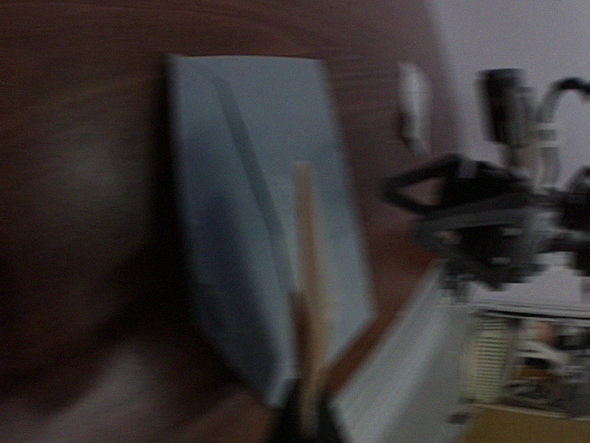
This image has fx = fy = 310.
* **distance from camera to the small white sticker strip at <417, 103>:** 34.4 centimetres.
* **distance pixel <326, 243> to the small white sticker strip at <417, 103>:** 24.3 centimetres.
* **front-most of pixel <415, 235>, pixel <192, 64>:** Pixel <192, 64>.
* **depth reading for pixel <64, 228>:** 9.6 centimetres.
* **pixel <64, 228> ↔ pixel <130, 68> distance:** 7.5 centimetres.
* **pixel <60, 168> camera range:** 9.4 centimetres.
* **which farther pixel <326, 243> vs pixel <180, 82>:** Pixel <326, 243>.
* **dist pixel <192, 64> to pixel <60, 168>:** 8.1 centimetres.
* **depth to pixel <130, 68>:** 11.2 centimetres.
